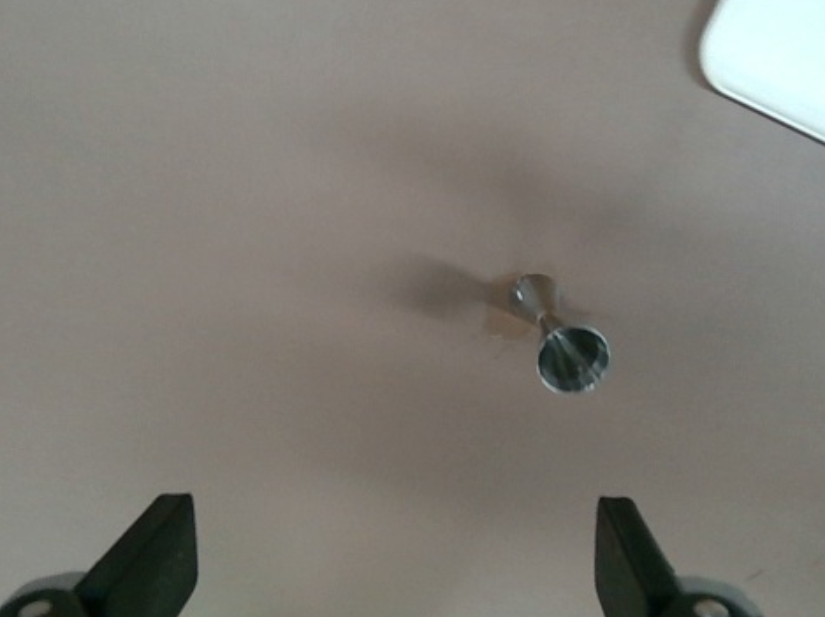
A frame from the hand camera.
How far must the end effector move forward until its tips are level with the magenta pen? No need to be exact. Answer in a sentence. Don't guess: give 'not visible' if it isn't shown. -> not visible
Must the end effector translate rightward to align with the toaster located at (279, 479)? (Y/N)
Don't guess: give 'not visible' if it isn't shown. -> not visible
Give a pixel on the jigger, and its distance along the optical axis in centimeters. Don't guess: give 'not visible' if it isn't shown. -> (562, 340), 42 centimetres
